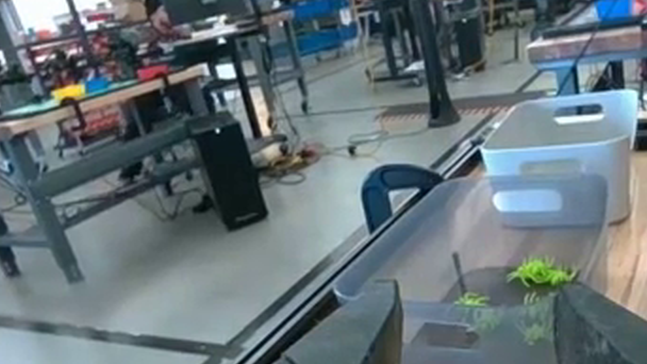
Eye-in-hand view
Judging by eye, pixel [282, 266] is 2.87 metres from the camera.
Relative to the camera, pixel [165, 59] sits at a depth of 3.80 metres.
Pixel [480, 289] sits 0.48 metres from the camera.
In camera coordinates, pixel [174, 231] has a depth of 3.80 metres.
In camera coordinates, pixel [415, 174] has a depth of 0.68 metres.
